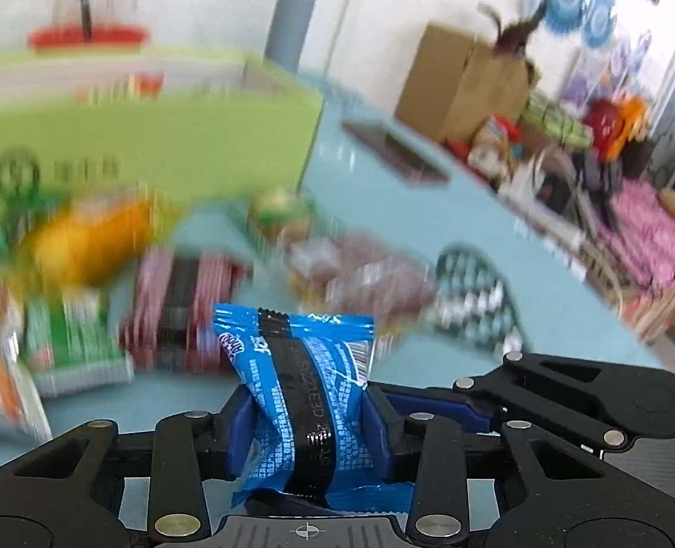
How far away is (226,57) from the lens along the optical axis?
40.9 centimetres

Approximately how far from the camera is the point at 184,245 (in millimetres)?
291

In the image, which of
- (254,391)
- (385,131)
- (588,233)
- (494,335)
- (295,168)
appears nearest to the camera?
(254,391)

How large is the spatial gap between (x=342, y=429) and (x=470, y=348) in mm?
197

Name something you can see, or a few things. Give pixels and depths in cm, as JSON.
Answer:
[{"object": "green box", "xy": [125, 147], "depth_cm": 26.5}, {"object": "blue packet", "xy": [303, 413], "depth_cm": 12.7}, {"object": "desk", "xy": [393, 199], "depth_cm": 44.0}]

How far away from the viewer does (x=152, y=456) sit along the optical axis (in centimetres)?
8.4

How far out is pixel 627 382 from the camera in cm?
13.3

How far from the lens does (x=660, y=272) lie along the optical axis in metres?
0.89

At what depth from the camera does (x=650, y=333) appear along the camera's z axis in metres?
1.26

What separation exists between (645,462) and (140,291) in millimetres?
231

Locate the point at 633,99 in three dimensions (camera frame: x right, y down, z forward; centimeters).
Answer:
(116.9, -69.7, 135.6)

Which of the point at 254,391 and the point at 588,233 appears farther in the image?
the point at 588,233

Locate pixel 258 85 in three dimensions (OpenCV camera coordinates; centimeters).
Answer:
(-7.6, -18.7, 40.3)

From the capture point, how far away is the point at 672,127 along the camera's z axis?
1.87 m

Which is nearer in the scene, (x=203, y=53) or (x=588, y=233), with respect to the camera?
(x=203, y=53)

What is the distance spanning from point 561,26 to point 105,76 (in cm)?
126.1

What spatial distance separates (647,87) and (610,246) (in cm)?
131.1

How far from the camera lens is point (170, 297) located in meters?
0.21
